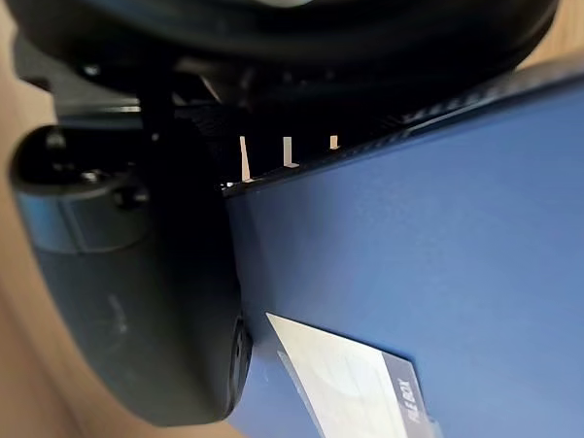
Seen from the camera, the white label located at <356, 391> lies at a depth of 0.088 metres.
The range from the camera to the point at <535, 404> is 0.052 metres.
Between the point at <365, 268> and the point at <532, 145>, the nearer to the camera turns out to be the point at <532, 145>.
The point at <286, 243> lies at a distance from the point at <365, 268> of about 0.019 metres.
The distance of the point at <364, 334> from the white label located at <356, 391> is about 0.024 metres.
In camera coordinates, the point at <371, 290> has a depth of 0.068 metres.
